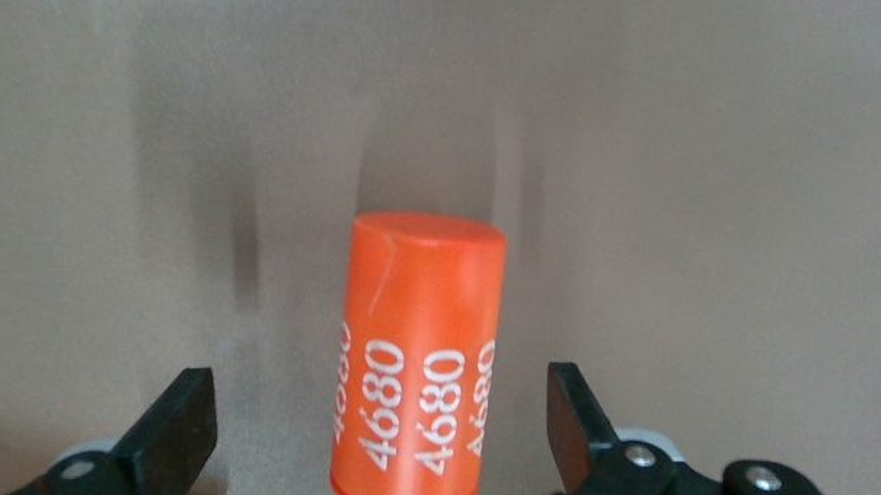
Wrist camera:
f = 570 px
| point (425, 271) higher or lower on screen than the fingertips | higher |
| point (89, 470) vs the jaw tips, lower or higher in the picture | lower |
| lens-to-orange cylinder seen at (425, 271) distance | 149 mm |
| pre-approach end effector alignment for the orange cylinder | 12 mm to the right, 35 mm up |
